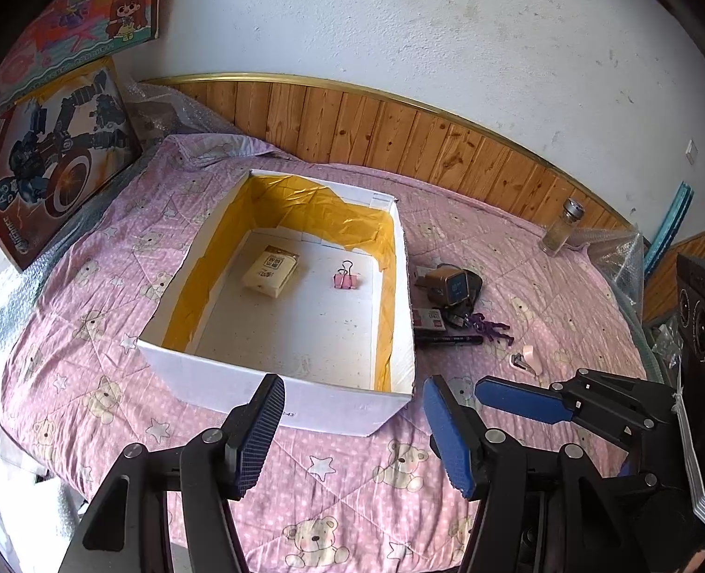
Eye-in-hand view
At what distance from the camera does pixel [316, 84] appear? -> Around 568 mm
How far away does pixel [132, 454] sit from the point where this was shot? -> Around 55 mm
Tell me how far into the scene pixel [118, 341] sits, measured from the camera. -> Around 277 mm
